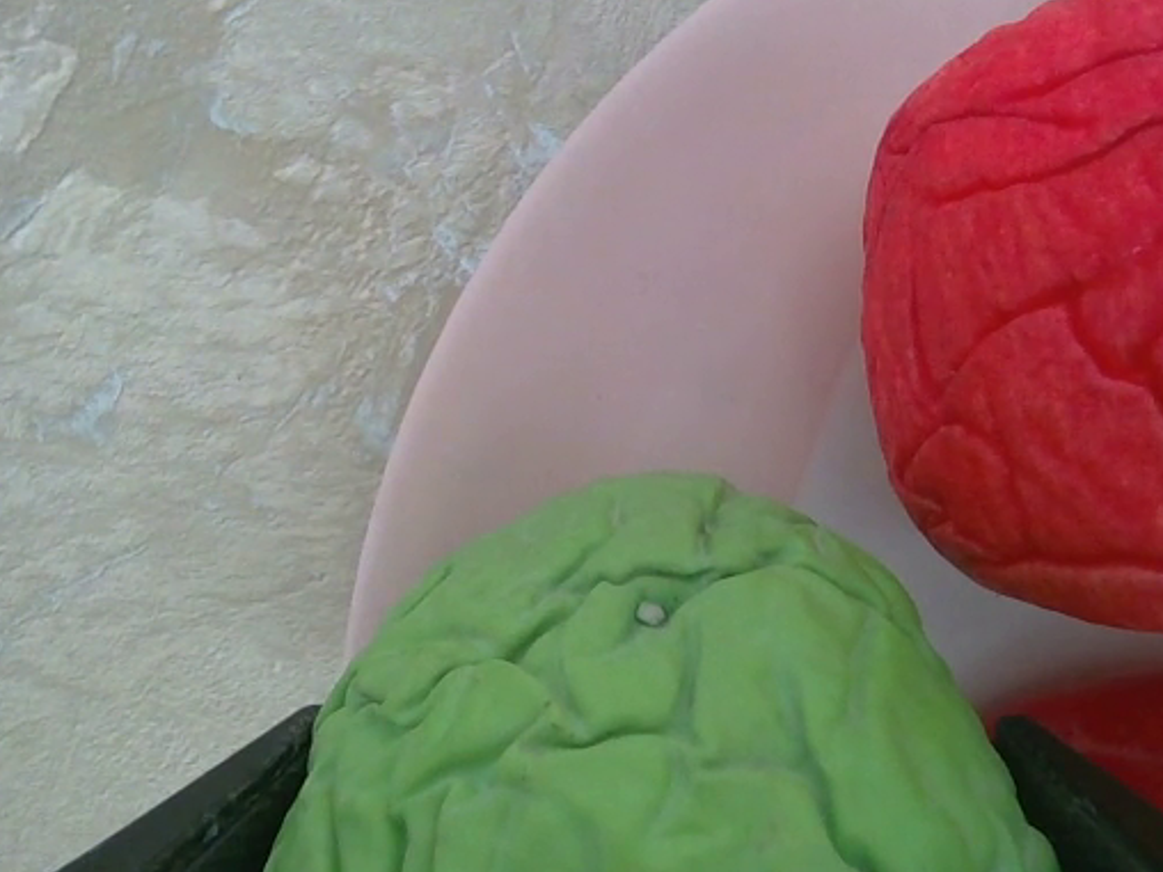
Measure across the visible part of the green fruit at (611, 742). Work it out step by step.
Real size ≈ 5.7 cm
Opposite edges: (314, 742), (987, 742)
Size in the image = 987 - 314 = 673 px
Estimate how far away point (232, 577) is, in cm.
12.0
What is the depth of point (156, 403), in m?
0.118
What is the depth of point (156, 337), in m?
0.118
